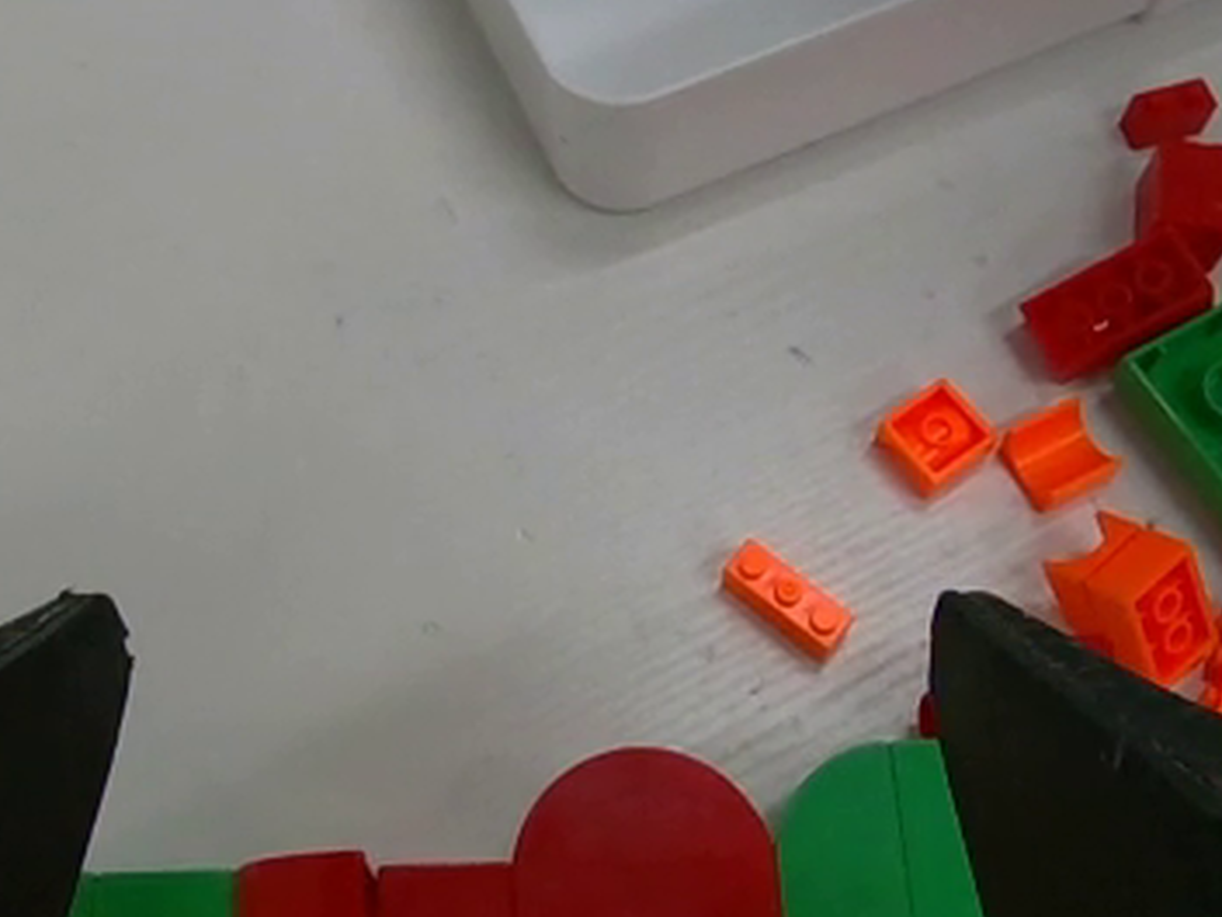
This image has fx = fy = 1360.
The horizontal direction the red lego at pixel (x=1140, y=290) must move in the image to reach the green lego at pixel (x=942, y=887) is left.
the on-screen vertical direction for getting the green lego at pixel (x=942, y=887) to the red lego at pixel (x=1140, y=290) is up
